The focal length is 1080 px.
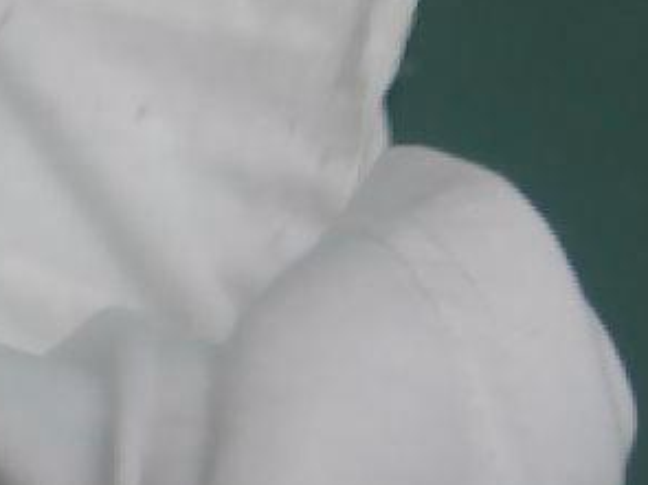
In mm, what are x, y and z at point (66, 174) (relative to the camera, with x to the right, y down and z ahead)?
(-69, -19, 287)

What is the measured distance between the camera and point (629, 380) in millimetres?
305

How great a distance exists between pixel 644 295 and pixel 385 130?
84 mm

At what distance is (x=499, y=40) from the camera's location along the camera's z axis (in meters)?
0.33

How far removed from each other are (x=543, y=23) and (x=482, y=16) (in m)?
0.02

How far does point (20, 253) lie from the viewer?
27.6 centimetres

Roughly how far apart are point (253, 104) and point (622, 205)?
107mm

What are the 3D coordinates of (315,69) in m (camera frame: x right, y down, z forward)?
(-0.003, -0.050, 0.317)

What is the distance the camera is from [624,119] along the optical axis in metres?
0.33

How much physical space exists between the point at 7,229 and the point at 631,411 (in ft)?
0.56

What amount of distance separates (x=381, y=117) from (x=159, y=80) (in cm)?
6.4

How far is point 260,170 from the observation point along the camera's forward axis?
300 mm

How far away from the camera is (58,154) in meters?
0.29

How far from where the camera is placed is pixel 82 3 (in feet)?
1.02

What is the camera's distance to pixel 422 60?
32.8cm

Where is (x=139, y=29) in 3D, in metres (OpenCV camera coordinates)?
(-0.053, -0.062, 0.313)

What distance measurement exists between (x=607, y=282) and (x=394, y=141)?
0.07 meters

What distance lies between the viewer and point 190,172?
0.30 meters
